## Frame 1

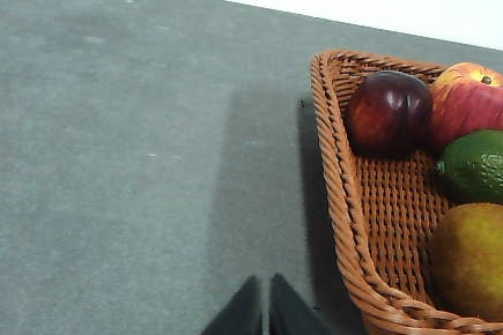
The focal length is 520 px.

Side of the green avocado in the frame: right.
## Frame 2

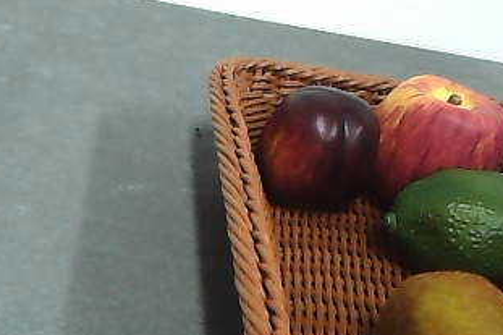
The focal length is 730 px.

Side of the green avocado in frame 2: right.
